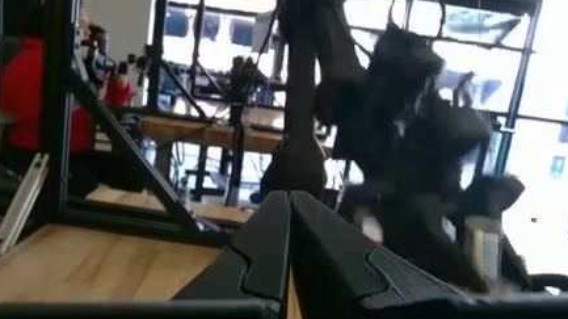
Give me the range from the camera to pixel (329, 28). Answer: 0.527m
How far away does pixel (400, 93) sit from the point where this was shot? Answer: 0.387m
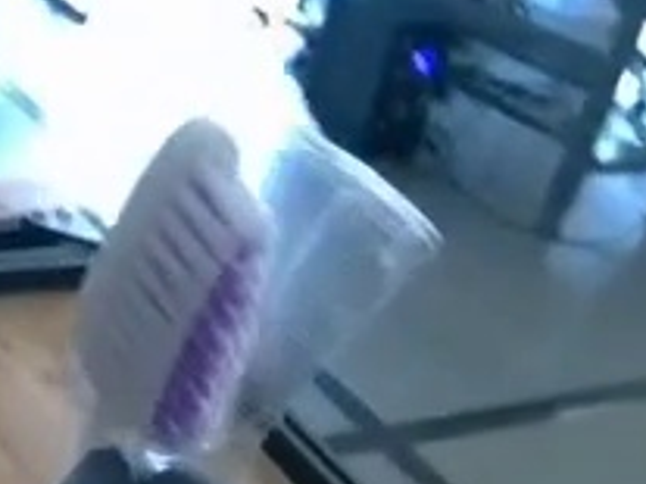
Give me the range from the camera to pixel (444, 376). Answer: 2.382m
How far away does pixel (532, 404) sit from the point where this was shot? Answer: 2.369m
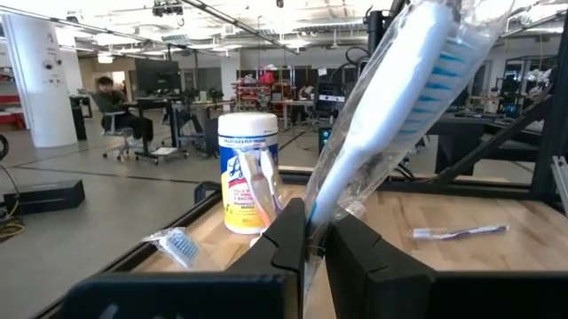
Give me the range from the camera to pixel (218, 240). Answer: 0.507m
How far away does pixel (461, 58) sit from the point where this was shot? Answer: 0.069m
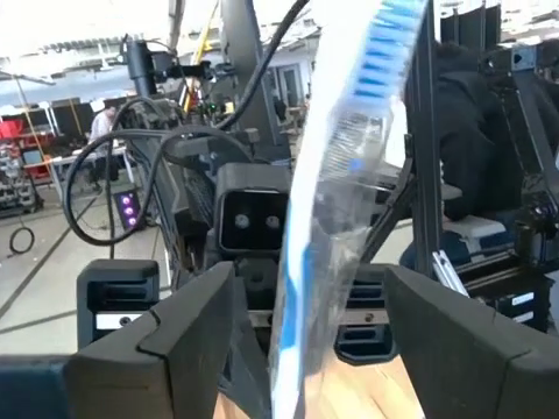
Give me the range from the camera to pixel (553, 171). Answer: 0.595m
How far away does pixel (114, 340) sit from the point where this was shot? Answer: 0.063m
